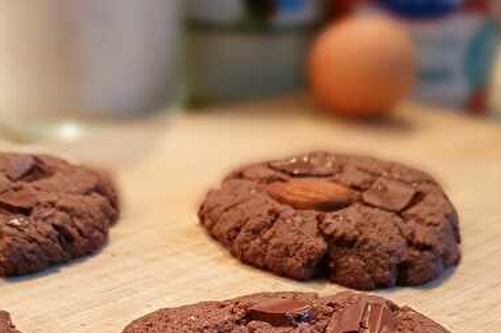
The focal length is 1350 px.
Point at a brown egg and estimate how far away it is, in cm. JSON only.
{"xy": [363, 65], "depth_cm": 50.0}
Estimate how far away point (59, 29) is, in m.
0.450
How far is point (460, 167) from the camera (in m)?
0.461
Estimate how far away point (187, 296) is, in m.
0.353
